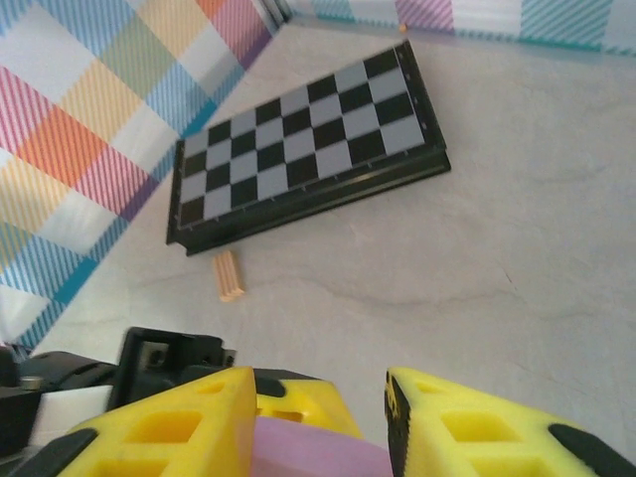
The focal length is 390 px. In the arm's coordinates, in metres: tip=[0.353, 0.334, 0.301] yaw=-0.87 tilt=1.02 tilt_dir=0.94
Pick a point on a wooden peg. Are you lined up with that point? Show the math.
Wooden peg: pixel (230, 273)
Spot straight below the gripper: (445, 438)
Gap right in the picture ≈ -0.220 m
Gap up in the picture ≈ 0.183 m
Picture right, in the arm's axes = (cos(yaw), sin(yaw)) = (cos(-0.87), sin(-0.87)) = (0.645, -0.764)
Picture up, in the arm's axes = (-sin(yaw), cos(yaw)) = (0.764, 0.645)
Move = gap right × picture right + gap up × picture up = -0.220 × (0.645, -0.764) + 0.183 × (0.764, 0.645) = (-0.002, 0.286) m
Target = tip + move = (0.353, 0.334) + (-0.002, 0.286) = (0.351, 0.620) m
Length of the move = √((-0.002)² + 0.286²) = 0.286 m
Lined up (within 0.02 m)? 0.286 ≥ 0.02, so no
